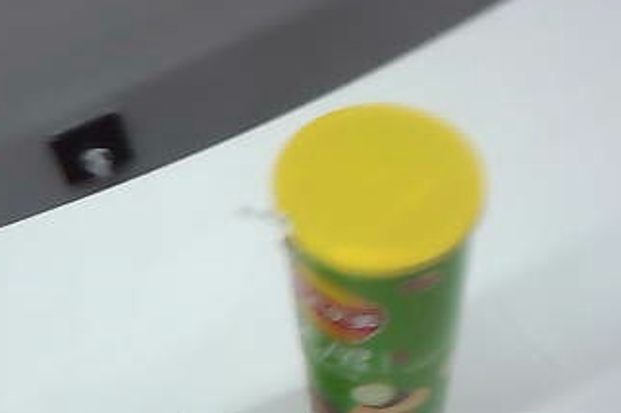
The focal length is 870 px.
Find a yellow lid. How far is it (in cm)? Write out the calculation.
Location: (378, 182)
Endpoints: (274, 190), (483, 190)
Span in pixels = 483 - 274 = 209 px
Actual span ≈ 6.9 cm
Distance = focal length × actual span / span in pixels = 870 × 6.9 / 209 = 28.7 cm
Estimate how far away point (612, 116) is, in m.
0.555
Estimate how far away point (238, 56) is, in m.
1.038
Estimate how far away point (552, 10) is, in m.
0.613
